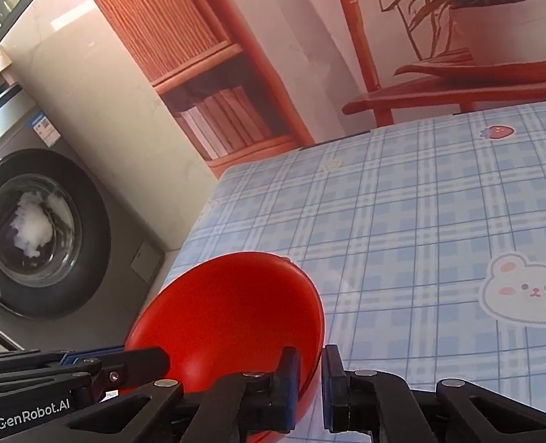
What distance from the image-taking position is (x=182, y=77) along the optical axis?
0.583m

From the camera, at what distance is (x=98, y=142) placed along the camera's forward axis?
46.63 inches

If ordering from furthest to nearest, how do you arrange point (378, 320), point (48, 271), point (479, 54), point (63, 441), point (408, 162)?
point (48, 271)
point (479, 54)
point (408, 162)
point (378, 320)
point (63, 441)

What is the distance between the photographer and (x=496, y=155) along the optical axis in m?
0.290

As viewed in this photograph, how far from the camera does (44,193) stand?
1106mm

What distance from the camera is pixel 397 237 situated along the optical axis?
0.280 metres

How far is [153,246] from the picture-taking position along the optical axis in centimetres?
143.4

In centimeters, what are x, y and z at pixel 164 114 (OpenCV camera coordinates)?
(-29.8, -29.6, 105.2)

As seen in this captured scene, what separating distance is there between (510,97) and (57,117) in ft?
4.041

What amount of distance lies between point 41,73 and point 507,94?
47.38 inches

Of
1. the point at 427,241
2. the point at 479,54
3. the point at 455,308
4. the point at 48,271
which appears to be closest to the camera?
the point at 455,308

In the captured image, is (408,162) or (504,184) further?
(408,162)

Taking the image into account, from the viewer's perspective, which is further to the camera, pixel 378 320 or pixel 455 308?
pixel 378 320

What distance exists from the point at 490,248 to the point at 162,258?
4.447 feet

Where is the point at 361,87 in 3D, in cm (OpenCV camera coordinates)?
(12.1, -19.1, 53.6)

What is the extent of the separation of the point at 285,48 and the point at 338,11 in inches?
3.58

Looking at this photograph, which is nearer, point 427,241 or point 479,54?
point 427,241

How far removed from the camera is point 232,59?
54.3 centimetres

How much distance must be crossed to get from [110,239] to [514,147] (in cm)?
119.9

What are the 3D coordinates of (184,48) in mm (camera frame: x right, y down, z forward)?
(-133, -255, 546)

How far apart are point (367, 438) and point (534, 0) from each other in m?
0.501

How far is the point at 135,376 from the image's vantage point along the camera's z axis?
17.6cm

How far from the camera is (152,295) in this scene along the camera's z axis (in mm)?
1342
